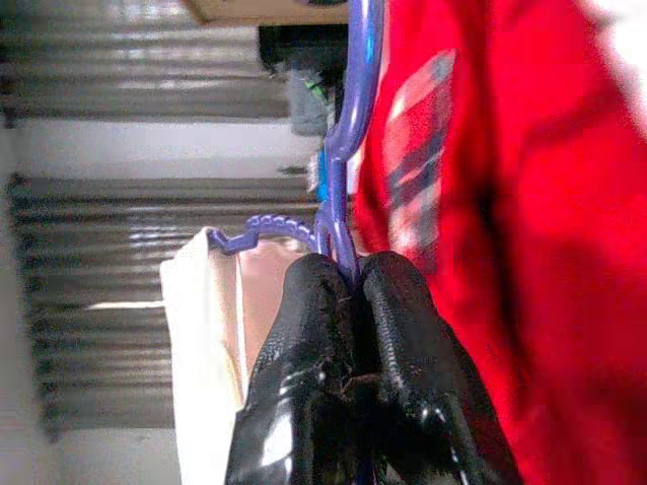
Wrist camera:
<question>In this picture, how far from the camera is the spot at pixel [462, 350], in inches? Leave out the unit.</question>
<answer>2.6</answer>
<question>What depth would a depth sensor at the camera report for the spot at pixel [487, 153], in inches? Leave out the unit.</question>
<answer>6.0</answer>
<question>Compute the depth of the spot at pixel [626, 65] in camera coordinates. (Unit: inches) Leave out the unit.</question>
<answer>4.4</answer>
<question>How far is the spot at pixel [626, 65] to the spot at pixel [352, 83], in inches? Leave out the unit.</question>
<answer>3.3</answer>
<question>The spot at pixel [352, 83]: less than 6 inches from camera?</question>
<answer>yes</answer>
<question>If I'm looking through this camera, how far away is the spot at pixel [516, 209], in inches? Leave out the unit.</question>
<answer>5.2</answer>
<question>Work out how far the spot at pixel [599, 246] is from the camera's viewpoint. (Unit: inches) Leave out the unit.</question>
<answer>4.1</answer>
